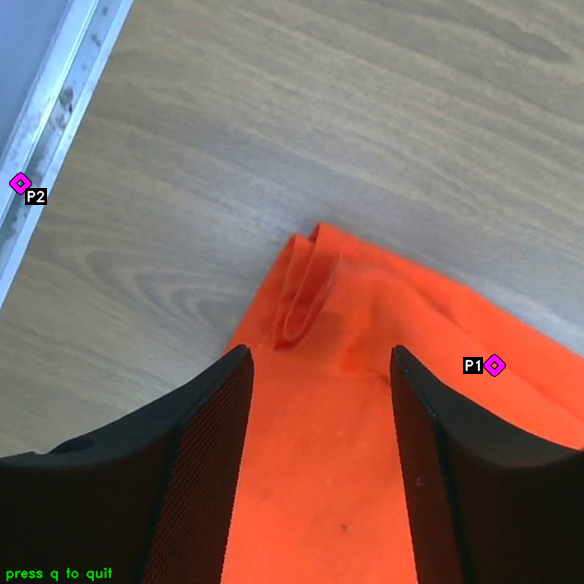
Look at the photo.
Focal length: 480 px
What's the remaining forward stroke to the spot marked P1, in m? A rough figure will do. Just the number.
0.03
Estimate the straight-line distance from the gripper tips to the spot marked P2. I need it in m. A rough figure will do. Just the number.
0.17
